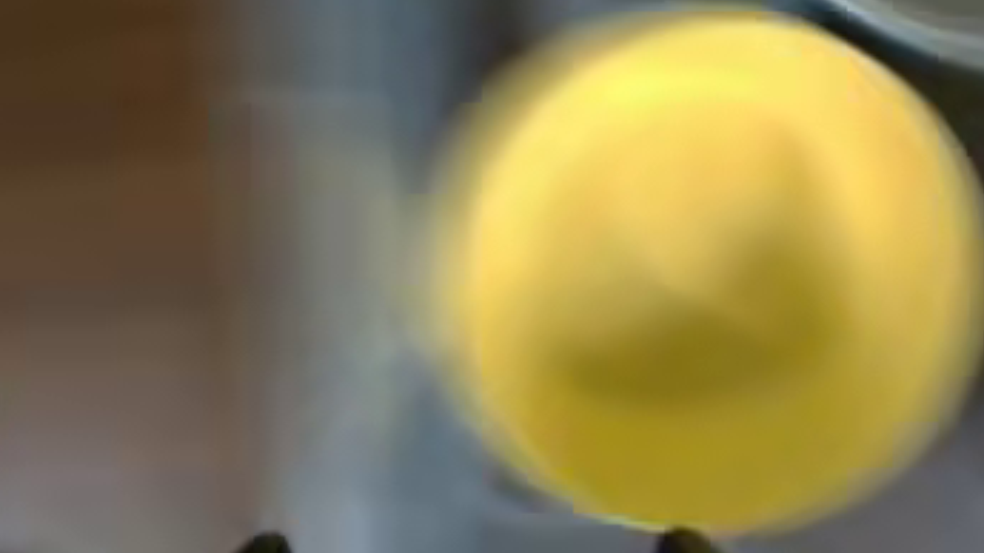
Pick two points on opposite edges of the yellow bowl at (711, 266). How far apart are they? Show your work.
True size ≈ 12.8 cm
Edge pixels: (649, 528), (767, 11)
Apparent size = √((767 − 649)² + (528 − 11)²) = 530 px
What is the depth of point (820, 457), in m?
0.23
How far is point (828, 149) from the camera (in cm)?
23.7
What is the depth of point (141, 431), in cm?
28.9
